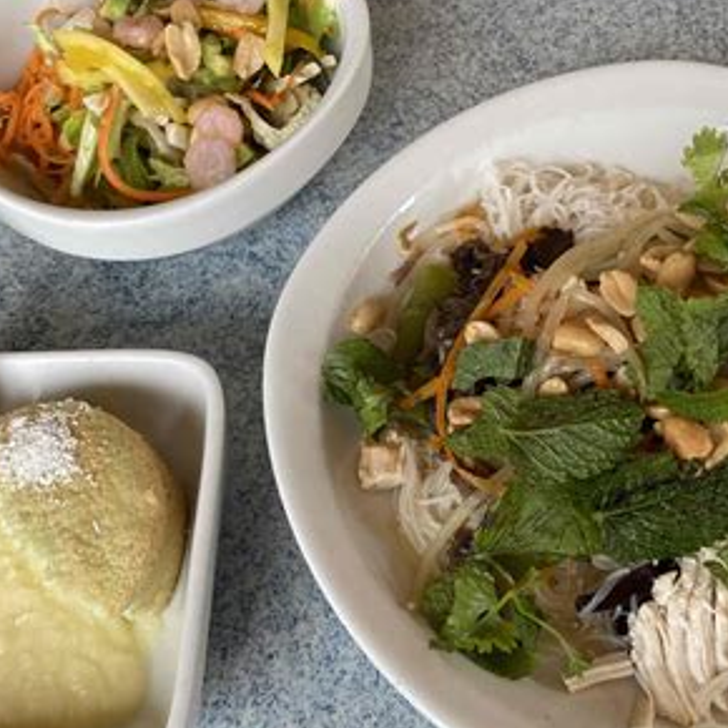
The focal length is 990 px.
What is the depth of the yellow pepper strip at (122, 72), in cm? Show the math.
Opposite edges: (55, 48), (178, 100)
Real size: about 4.4 cm
Size in the image = sqrt((178 - 55)^2 + (100 - 48)^2) = 134 px
Depth = focal length * real size / size in the image = 990 * 4.4 / 134 = 32.5 cm
